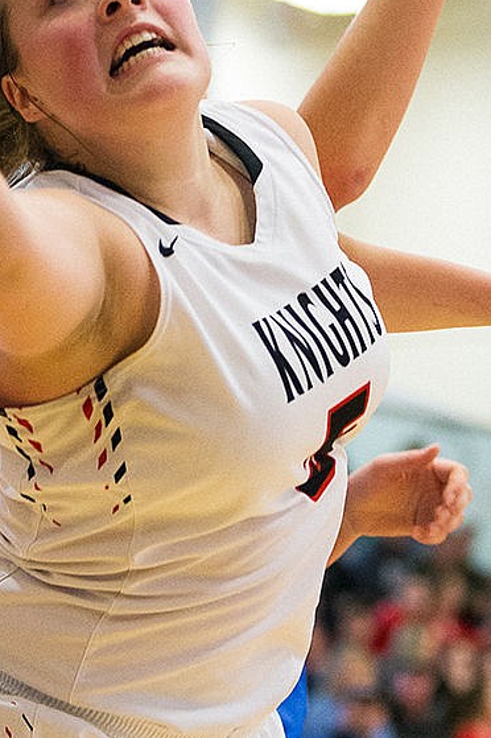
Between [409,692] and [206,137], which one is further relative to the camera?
[409,692]

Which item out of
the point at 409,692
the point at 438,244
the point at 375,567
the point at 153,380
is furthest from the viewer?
the point at 438,244

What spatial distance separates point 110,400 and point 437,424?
1314 centimetres

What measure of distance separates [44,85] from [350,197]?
0.83m

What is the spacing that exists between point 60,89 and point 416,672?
9.89 meters

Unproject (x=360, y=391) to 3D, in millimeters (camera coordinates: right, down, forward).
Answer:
(147, 28, 2662)

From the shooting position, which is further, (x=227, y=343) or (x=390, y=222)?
(x=390, y=222)

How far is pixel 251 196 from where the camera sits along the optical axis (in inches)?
110

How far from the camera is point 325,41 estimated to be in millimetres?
17929

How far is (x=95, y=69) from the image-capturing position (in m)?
2.56

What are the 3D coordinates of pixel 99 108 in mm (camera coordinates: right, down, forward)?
(-181, -322, 2572)

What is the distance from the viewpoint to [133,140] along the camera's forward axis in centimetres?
260

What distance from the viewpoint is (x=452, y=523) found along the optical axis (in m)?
3.24

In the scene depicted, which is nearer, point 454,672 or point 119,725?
point 119,725

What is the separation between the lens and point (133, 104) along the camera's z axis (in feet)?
8.36

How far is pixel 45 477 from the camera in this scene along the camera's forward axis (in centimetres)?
249

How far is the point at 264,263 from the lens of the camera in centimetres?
261

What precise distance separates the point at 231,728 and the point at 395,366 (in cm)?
1660

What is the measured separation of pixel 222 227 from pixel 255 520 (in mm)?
389

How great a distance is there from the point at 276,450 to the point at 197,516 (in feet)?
0.41

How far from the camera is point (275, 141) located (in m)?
2.94

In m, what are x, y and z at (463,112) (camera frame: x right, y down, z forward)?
(1.92, -2.25, 18.35)

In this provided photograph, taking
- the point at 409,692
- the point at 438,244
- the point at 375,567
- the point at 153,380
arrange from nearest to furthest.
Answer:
the point at 153,380
the point at 409,692
the point at 375,567
the point at 438,244
